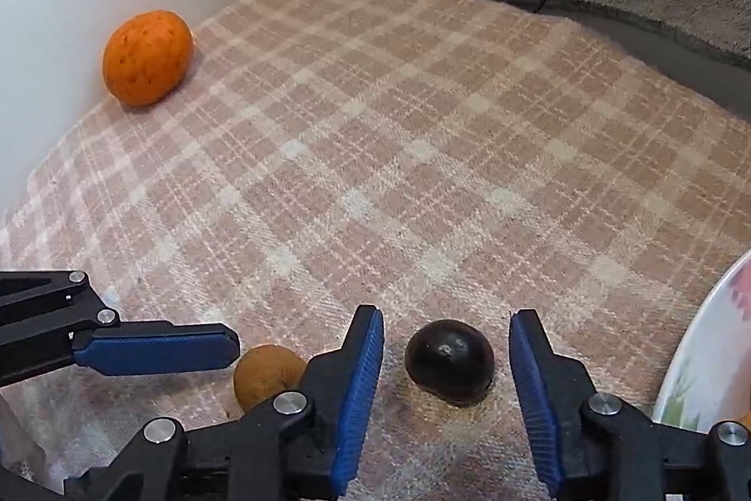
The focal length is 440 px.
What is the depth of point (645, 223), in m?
0.160
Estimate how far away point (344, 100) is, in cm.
22.2
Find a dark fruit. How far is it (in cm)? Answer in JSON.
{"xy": [450, 361], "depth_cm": 11.8}
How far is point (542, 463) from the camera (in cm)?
7.4
